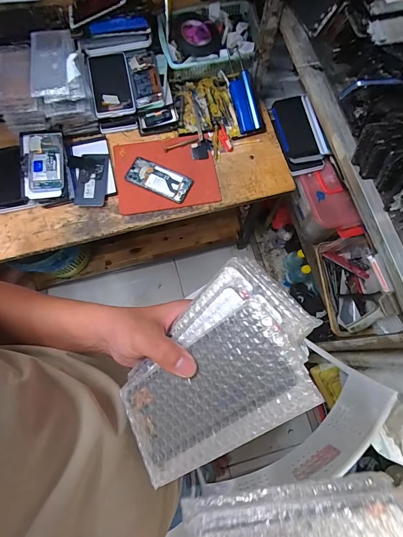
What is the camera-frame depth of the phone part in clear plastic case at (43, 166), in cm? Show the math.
Edges: (41, 133), (46, 199)
Actual size across the line of sight ≈ 15.8 cm
Size in the image = √((46 − 41)² + (199 − 133)²) = 66 px
Focal length ≈ 320 px
Depth = focal length × actual size / size in the image = 320 × 15.8 / 66 = 76.6 cm
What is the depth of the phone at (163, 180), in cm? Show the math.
Edges: (130, 167), (188, 192)
Actual size across the line of sight ≈ 15.7 cm
Size in the image = √((188 − 130)² + (192 − 167)²) = 63 px
Depth = focal length × actual size / size in the image = 320 × 15.7 / 63 = 79.7 cm
